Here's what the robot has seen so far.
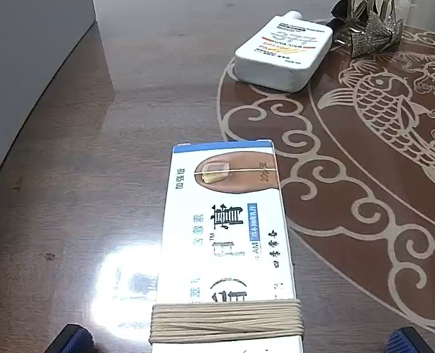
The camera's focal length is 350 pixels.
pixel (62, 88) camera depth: 22.6cm.
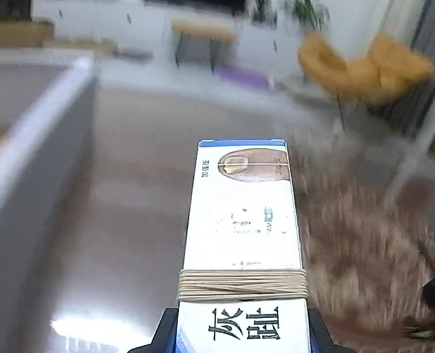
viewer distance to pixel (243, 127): 54.6cm.
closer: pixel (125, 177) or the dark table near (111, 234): The dark table near (111, 234).
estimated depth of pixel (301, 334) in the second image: 9.3cm.
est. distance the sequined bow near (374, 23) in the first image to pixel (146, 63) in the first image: 16.9cm.
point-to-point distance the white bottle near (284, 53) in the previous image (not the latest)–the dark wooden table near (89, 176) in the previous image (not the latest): 13.2cm.
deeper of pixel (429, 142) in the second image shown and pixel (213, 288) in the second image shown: Pixel (429, 142) in the second image shown.
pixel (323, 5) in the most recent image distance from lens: 262.7cm.
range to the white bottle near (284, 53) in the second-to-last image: 20.1cm.
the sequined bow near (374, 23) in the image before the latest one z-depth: 22.6cm.
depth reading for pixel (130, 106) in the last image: 52.8cm.
